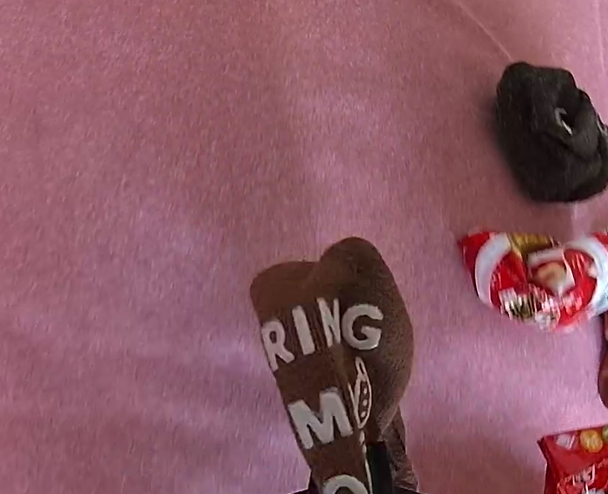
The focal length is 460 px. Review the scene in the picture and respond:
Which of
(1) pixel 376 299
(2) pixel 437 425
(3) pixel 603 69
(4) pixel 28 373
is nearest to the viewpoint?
(1) pixel 376 299

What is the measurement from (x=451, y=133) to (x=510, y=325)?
0.10m

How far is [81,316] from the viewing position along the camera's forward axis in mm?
158

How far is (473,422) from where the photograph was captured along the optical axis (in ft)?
0.65

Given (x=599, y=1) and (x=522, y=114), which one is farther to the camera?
(x=599, y=1)

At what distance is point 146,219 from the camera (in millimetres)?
171

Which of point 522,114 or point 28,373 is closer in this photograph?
point 28,373

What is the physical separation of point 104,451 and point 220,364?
0.192ft

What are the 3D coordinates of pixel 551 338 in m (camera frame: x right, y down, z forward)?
(0.134, 0.045, 0.219)

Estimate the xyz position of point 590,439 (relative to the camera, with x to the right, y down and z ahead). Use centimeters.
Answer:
(10.7, 6.7, 13.5)

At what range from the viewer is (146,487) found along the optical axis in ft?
0.50

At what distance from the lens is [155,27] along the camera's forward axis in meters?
0.18

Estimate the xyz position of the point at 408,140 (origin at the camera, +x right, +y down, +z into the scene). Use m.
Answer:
(0.047, -0.052, 0.208)

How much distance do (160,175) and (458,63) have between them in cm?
16.3

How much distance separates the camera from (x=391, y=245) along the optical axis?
0.647 feet

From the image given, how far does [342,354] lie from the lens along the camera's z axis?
0.328 ft

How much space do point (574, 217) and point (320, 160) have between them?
0.508 feet

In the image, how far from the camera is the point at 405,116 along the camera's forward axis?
21.0 centimetres

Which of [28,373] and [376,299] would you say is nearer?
[376,299]

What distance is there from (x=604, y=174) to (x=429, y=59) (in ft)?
0.35

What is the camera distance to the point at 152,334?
0.540 feet

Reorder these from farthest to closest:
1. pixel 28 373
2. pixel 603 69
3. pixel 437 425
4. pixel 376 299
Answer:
pixel 603 69 → pixel 437 425 → pixel 28 373 → pixel 376 299

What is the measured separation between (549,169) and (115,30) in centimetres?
21.0
